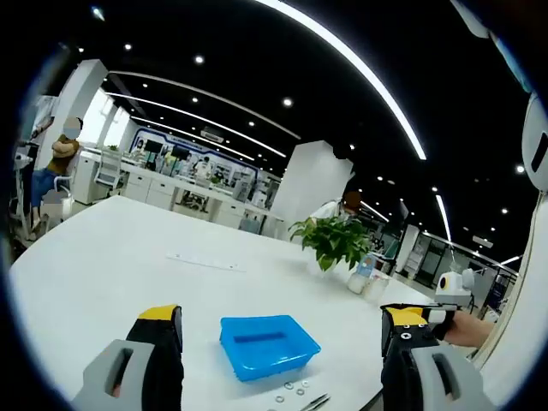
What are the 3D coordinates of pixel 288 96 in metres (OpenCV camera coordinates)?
(0.058, -2.007, 2.388)

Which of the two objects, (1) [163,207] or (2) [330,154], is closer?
(1) [163,207]

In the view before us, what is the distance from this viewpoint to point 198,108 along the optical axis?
3.431 meters

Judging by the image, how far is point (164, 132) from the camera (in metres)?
4.564

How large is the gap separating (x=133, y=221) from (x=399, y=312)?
2.768 feet

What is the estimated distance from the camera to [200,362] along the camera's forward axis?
0.668 feet

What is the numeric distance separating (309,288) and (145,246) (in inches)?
24.68

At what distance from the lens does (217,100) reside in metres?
3.053

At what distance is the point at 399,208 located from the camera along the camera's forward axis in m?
1.822

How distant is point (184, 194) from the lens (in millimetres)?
4221

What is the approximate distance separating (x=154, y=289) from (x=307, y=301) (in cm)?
47.1

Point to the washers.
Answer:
[288,385]

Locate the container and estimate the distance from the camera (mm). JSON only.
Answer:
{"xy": [266, 344], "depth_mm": 308}

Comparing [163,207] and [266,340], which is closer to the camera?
[266,340]

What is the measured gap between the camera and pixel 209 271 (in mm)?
516

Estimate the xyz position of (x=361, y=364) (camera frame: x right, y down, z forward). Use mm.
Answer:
(187, 345, 305)

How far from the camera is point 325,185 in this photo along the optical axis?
10.413 ft

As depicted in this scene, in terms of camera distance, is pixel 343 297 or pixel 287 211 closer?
pixel 343 297

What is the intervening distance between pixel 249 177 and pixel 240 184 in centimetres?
236.6
